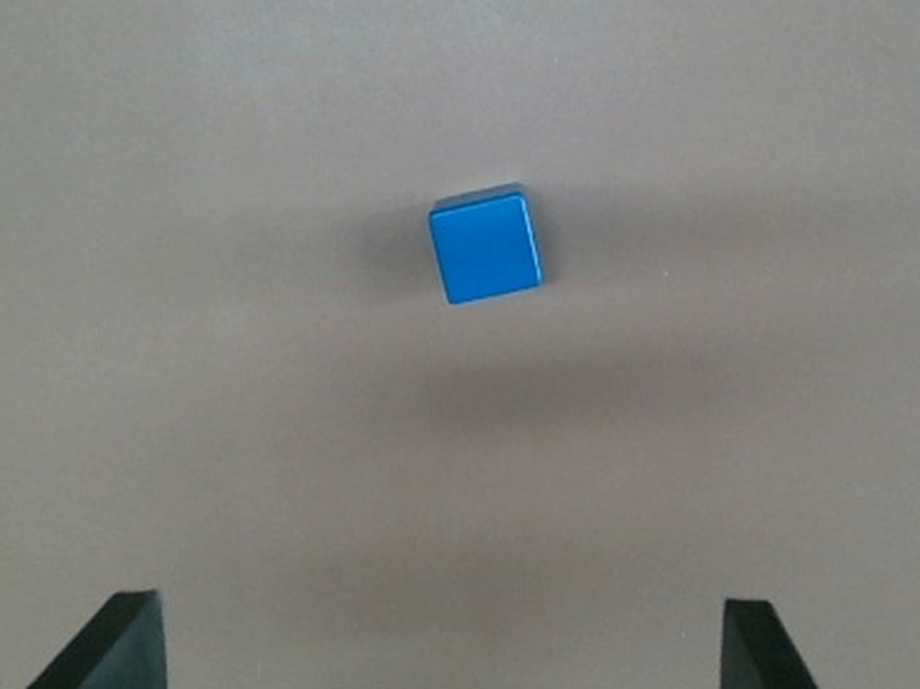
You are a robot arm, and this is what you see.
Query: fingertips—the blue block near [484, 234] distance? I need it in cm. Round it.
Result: Looks like 33 centimetres.
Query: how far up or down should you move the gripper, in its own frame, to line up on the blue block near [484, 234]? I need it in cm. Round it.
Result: Go 4 centimetres up.
